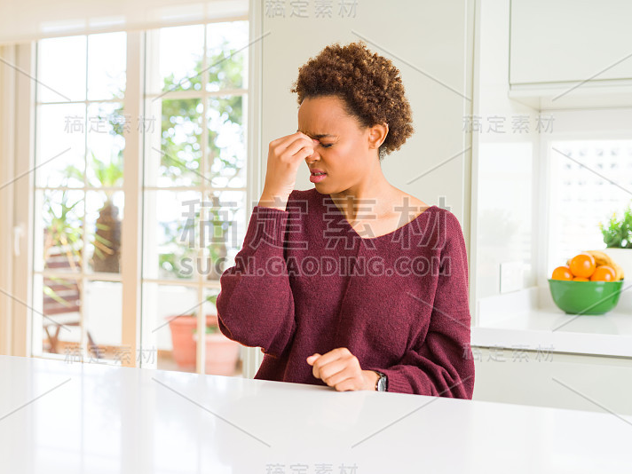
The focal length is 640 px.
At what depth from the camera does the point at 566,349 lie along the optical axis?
63.2 inches

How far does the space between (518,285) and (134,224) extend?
156 centimetres

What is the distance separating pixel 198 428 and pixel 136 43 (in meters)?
2.41

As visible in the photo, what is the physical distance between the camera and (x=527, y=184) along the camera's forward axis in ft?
7.10

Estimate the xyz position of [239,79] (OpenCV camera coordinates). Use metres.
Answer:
(-0.69, -1.41, 5.75)

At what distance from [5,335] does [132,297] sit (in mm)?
694

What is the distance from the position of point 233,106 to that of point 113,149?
1083mm

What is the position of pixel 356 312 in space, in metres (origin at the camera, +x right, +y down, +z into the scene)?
(0.07, 0.13, 1.09)

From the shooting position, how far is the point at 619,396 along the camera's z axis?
61.4 inches

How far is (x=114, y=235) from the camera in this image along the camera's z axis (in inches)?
224

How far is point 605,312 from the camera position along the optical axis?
2012 millimetres

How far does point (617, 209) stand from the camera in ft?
7.10

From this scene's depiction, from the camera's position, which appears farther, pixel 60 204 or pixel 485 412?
pixel 60 204

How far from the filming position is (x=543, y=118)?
220 cm

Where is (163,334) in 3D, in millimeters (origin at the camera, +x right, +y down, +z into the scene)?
(-1330, 849, 5620)

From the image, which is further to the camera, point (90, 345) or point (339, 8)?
point (90, 345)

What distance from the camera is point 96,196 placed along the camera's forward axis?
322 cm

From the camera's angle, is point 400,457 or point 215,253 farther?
point 215,253

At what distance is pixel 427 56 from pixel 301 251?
2.75 ft

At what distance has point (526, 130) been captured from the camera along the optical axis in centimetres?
212

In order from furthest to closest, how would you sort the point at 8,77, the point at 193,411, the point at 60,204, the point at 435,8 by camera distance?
the point at 60,204, the point at 8,77, the point at 435,8, the point at 193,411

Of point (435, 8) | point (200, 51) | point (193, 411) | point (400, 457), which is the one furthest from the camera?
point (200, 51)

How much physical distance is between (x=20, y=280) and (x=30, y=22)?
1130 mm
